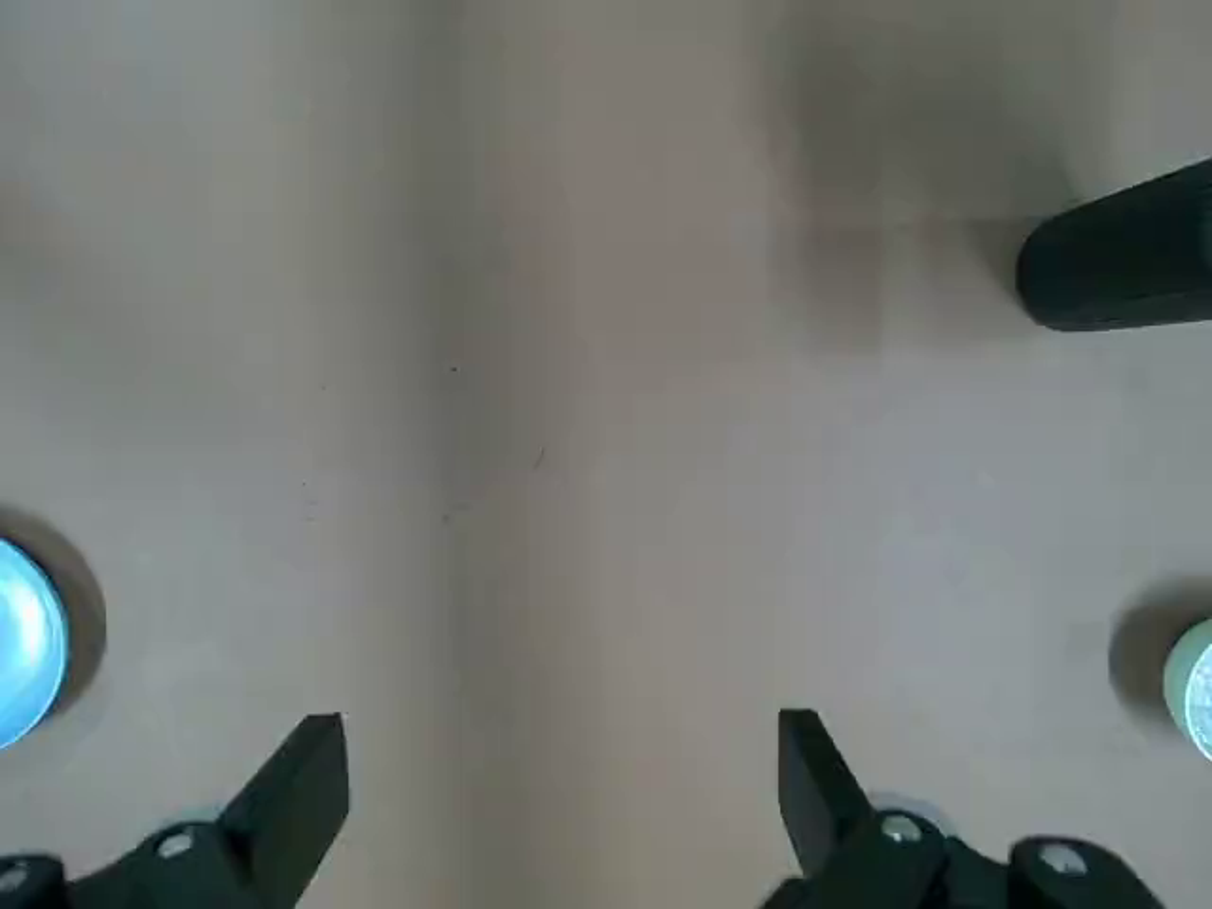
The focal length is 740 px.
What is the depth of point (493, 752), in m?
0.621
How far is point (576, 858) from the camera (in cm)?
63.0
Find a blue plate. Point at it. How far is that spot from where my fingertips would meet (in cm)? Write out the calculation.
Where the fingertips would meet: pixel (568, 714), depth ≈ 15.6 cm
Blue plate: pixel (31, 610), depth ≈ 58.3 cm
Ahead = object depth - fingertip depth = 58.3 - 15.6 = 42.7 cm
Right of the fingertips ≈ -45.4 cm
Down from the fingertips ≈ 6.8 cm
Distance = sqrt(ahead^2 + right^2 + down^2) = sqrt(42.7^2 + (-45.4)^2 + 6.8^2) = 62.7 cm
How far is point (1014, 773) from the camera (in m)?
0.631
